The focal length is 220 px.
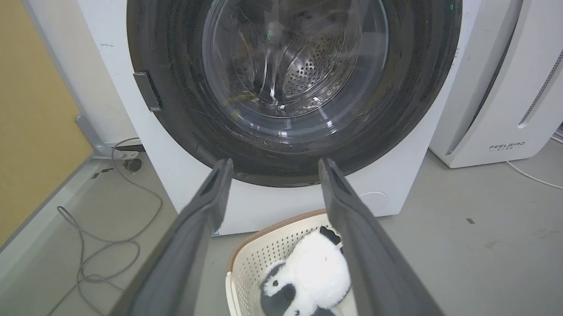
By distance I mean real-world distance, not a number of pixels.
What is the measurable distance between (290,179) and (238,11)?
0.311 metres

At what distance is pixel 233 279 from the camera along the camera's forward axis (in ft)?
1.373

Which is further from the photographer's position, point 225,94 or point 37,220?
point 37,220

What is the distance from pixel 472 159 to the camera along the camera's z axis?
78.0 cm

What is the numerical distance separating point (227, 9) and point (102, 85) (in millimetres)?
826

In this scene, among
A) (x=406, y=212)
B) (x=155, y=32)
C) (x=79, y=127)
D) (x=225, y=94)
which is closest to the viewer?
(x=155, y=32)

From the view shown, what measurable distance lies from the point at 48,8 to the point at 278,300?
1.139 m

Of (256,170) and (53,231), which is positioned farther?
(53,231)

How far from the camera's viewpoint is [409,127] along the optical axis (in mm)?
400

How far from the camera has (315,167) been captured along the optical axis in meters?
0.445

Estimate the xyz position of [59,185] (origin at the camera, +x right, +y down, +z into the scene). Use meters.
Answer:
(-0.827, 0.105, 0.779)

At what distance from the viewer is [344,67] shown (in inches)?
16.00

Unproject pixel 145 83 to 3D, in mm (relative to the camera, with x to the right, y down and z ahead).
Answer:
(-201, -110, 315)

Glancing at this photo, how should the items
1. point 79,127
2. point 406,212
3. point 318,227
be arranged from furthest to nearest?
point 79,127, point 406,212, point 318,227

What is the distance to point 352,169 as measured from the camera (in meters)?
0.451

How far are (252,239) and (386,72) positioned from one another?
414 millimetres

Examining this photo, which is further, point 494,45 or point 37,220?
point 37,220

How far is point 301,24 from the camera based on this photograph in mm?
356

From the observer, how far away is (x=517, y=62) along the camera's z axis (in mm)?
540

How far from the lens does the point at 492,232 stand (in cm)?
60.4

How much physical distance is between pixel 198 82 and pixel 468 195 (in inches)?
34.53

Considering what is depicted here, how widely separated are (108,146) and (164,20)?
0.937 metres

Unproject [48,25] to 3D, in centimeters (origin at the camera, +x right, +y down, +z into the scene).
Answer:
(-81.9, -46.7, 69.3)
